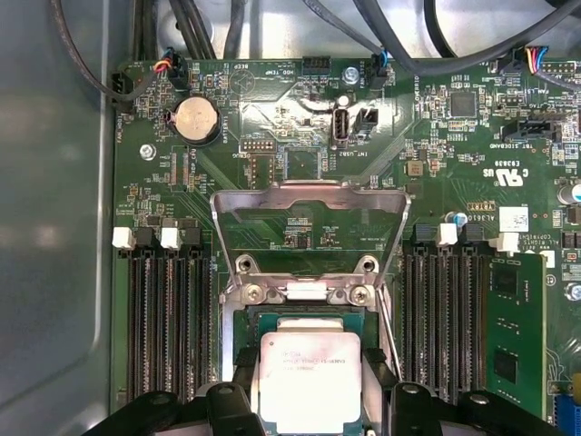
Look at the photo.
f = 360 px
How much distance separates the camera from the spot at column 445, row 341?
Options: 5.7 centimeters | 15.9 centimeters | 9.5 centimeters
15.9 centimeters
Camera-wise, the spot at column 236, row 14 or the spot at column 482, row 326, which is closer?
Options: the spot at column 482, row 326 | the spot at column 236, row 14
the spot at column 482, row 326
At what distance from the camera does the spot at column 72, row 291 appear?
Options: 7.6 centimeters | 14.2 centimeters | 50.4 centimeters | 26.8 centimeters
14.2 centimeters
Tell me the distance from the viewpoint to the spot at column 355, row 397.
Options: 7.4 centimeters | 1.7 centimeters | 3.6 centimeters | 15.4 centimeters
15.4 centimeters
